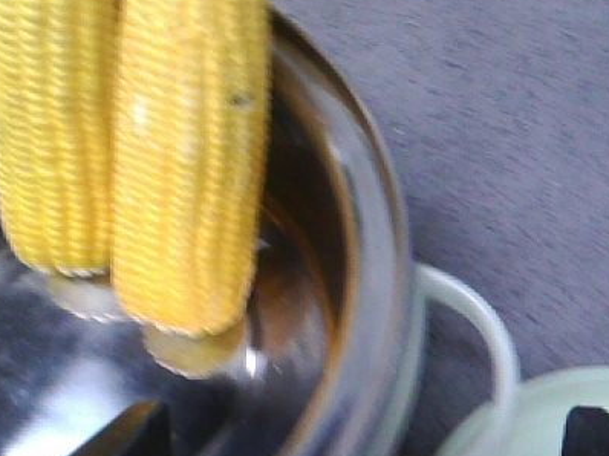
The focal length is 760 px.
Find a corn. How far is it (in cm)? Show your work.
Location: (193, 80)
Opposite edges: (114, 129), (264, 132)
Apparent span = sqrt((264 - 114)^2 + (132 - 129)^2) = 150 px
Actual span ≈ 5.0 cm
Depth = focal length * actual span / apparent span = 760 * 5.0 / 150 = 25.3 cm
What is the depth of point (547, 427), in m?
0.331
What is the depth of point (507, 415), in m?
0.224
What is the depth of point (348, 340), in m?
0.228
